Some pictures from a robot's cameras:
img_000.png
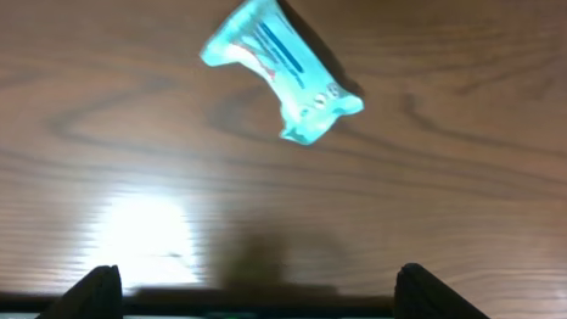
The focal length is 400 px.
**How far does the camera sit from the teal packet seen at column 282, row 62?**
11.7 inches

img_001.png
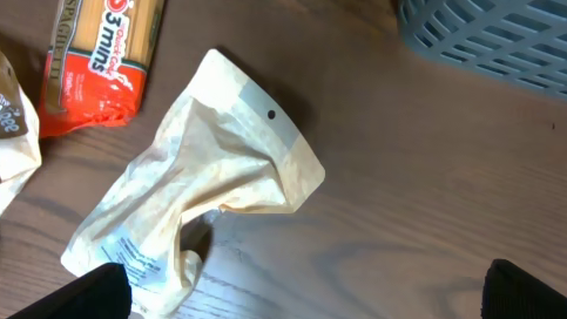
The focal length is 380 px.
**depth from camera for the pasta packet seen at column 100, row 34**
12.0 inches

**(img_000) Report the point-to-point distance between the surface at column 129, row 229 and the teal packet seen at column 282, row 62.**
7.9 inches

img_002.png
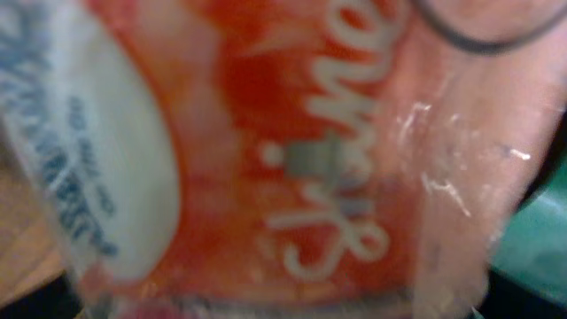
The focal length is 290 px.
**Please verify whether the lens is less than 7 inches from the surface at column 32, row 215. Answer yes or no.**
yes

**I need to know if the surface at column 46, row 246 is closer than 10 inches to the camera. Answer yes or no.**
yes

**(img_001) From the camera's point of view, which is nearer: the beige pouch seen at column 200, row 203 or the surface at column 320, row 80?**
the beige pouch seen at column 200, row 203

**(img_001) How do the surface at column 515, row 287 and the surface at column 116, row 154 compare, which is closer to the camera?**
the surface at column 515, row 287

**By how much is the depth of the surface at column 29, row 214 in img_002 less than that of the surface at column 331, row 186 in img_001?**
9.6 inches

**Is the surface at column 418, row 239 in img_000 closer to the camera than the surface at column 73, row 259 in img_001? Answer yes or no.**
no

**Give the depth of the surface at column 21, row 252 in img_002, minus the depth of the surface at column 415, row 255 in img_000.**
-10.9 inches

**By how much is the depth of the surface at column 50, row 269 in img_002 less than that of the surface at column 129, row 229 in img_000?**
9.2 inches

